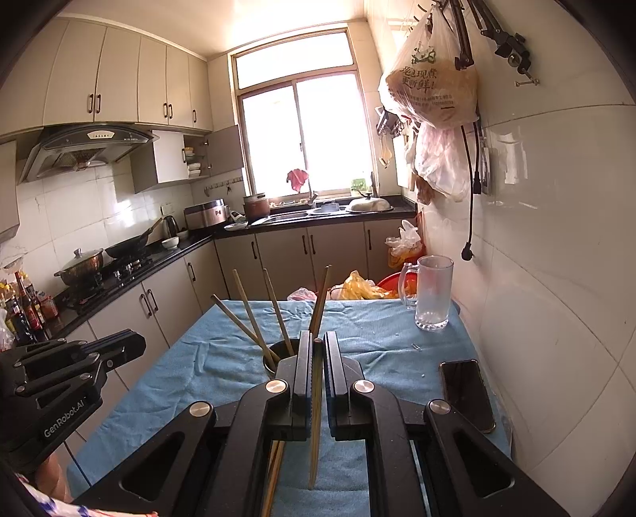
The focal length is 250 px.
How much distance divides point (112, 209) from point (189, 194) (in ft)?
3.164

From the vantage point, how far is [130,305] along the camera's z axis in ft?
3.182

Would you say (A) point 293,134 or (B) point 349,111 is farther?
(A) point 293,134

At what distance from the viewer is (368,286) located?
1002 mm

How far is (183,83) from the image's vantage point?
136.3 centimetres

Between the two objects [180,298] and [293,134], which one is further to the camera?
[293,134]

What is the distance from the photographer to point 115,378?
79.7 cm

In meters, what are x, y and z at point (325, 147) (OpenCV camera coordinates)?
(0.104, -1.123, 1.943)

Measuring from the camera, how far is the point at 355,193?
1979 mm

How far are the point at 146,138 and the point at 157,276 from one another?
34.83 inches

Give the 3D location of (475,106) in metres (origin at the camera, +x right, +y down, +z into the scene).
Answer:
(0.386, -0.402, 0.379)

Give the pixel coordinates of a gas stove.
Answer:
[119, 266]

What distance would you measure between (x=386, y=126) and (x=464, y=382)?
157.6 centimetres

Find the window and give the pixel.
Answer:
(301, 143)

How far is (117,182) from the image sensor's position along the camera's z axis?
128.5cm

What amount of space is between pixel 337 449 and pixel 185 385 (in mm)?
332

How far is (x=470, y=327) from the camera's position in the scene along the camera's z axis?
2.173 feet

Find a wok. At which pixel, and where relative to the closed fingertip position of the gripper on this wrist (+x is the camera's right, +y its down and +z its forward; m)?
(129, 247), offset (-1.130, -0.207, 1.051)

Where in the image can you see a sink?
(289,214)

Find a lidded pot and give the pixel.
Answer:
(80, 266)

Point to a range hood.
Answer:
(85, 144)

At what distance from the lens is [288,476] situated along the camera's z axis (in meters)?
0.246

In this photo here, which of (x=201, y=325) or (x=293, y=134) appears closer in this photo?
(x=201, y=325)
